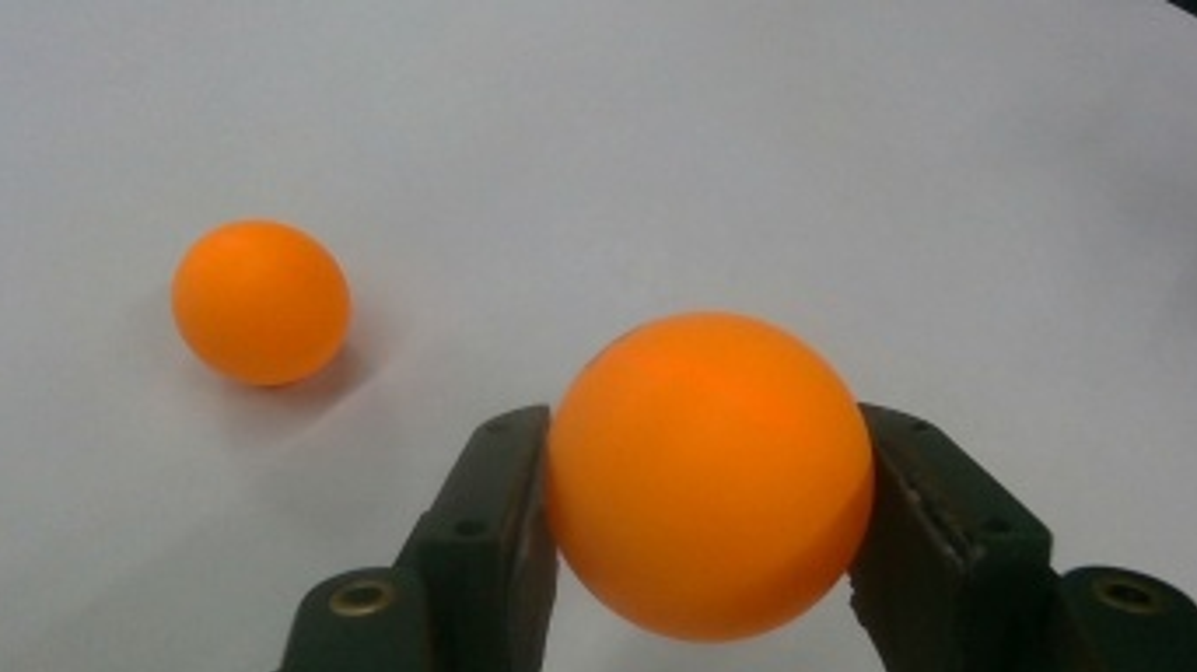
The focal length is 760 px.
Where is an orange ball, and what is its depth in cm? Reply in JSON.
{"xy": [712, 449], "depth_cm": 6.8}
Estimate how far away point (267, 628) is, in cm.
16.8
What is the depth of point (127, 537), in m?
0.172
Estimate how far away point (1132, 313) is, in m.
0.276
